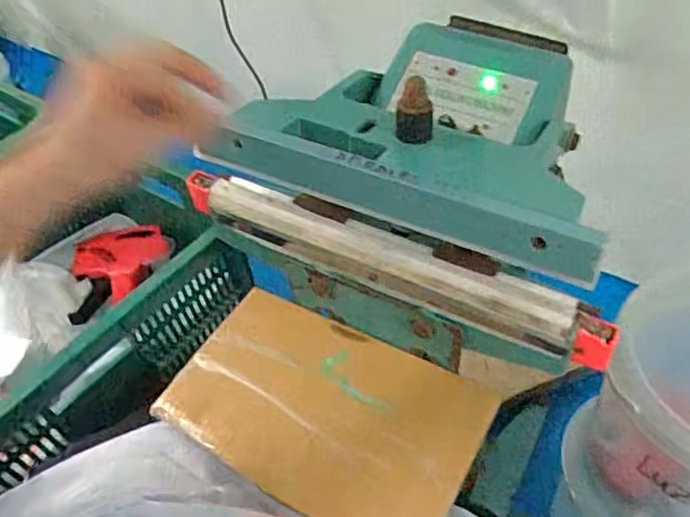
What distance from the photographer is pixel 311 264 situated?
1.838 feet

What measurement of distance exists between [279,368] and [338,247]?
0.139 meters

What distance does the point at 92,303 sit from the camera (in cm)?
81.8

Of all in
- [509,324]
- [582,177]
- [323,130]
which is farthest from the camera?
[582,177]

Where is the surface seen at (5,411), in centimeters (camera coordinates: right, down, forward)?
(-33.7, 15.5, 63.2)

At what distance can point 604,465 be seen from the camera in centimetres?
77.4

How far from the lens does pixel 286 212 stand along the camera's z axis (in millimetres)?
549

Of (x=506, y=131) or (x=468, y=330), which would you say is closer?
(x=468, y=330)

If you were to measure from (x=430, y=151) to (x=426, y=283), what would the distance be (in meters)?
0.110

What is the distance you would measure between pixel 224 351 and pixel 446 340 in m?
0.222

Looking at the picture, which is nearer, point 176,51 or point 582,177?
point 582,177

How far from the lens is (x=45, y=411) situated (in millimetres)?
643

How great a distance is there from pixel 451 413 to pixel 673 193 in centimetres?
79.3

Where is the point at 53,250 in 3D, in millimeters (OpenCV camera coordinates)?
(-445, -10, 973)

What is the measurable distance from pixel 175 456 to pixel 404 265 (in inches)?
10.10

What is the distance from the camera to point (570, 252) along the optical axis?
401 millimetres

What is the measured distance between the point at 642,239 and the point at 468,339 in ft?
2.577

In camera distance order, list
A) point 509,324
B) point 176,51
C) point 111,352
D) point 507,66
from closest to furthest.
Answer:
point 509,324
point 507,66
point 111,352
point 176,51

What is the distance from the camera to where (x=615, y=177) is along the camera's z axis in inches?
42.63

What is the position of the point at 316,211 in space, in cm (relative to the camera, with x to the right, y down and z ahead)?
(-2.4, -4.3, 54.6)

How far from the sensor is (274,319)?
61.3 centimetres

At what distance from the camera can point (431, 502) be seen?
1.534ft

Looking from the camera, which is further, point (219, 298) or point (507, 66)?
point (219, 298)
